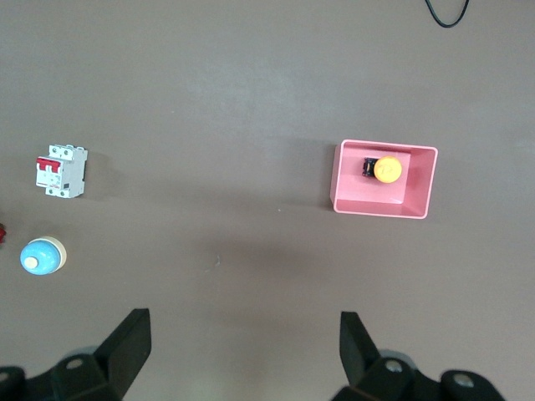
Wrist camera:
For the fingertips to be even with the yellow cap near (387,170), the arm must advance 30.9 centimetres.
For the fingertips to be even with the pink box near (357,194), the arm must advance 39.3 centimetres.
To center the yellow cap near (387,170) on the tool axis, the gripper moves 18.3 centimetres to the right and 6.9 centimetres up.
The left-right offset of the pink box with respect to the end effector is 16.4 centimetres to the right.
